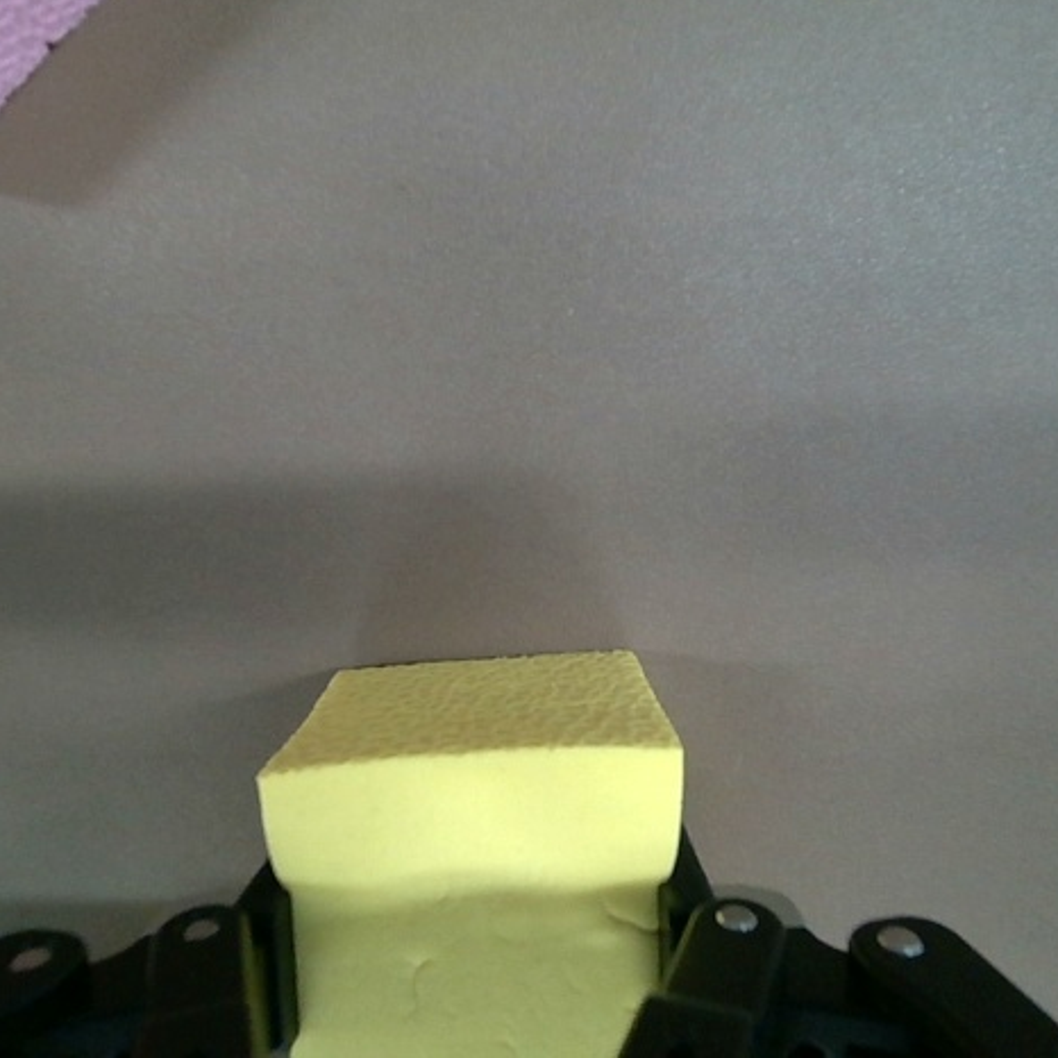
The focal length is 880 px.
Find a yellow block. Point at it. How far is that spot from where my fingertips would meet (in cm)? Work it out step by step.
Where the fingertips would meet: at (490, 836), depth: about 16.4 cm
Yellow block: at (468, 818), depth: about 12.0 cm
Forward = object depth - fingertip depth = 12.0 - 16.4 = -4.4 cm
Right of the fingertips: about 0.0 cm
Down from the fingertips: about -1.9 cm
Distance = sqrt(forward^2 + right^2 + down^2) = sqrt((-4.4)^2 + 0.0^2 + (-1.9)^2) = 4.8 cm
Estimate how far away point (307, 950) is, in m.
0.122
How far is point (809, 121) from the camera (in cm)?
16.3
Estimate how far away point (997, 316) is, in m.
0.168
